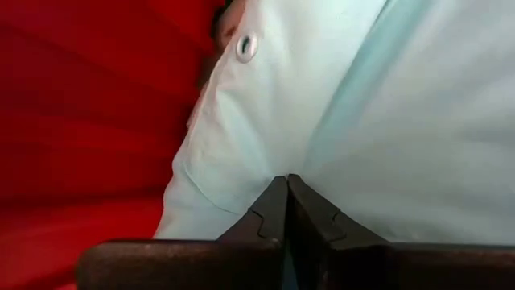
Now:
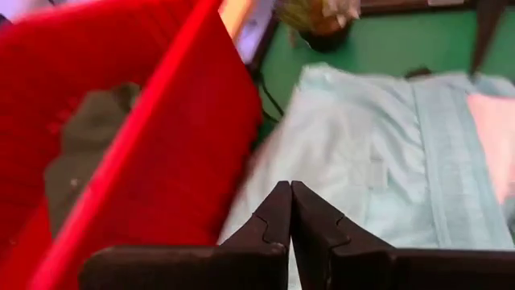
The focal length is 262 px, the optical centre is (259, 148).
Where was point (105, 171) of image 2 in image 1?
out of view
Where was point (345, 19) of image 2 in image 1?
out of view
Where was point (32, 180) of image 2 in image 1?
out of view
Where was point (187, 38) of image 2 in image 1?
out of view
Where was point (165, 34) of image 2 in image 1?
out of view
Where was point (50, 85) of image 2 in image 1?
out of view
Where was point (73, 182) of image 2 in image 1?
out of view
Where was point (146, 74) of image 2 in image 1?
out of view
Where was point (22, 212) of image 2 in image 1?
out of view
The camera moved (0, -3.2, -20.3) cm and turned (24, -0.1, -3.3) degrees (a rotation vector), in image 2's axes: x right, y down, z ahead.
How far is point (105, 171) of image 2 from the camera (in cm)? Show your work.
In image 1: out of view, so can't triangulate
Depth ≈ 17.0 cm
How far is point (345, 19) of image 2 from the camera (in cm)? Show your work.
In image 1: out of view, so can't triangulate
Depth ≈ 40.2 cm
